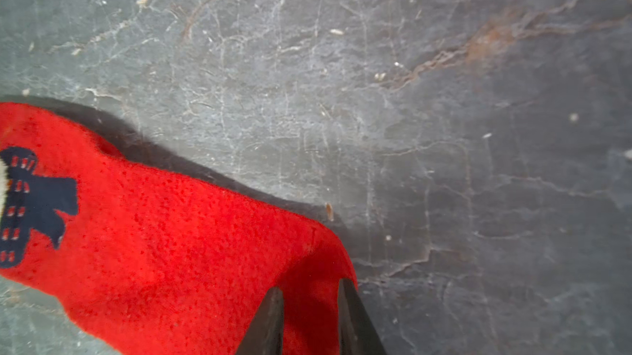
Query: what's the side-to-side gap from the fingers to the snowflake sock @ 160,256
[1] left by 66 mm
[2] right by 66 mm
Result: 1
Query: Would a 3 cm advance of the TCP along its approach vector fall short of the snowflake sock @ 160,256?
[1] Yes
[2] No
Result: 2
